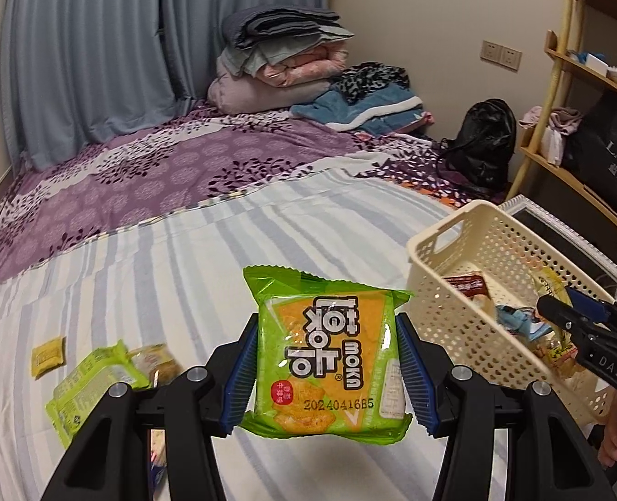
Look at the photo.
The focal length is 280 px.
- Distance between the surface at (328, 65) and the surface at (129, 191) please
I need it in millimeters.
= 1032
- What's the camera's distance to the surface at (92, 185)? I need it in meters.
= 0.739
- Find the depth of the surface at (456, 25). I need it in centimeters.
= 76.8
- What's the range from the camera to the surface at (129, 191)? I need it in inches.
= 27.9
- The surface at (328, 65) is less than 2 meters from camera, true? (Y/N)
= Y
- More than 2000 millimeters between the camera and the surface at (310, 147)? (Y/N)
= N
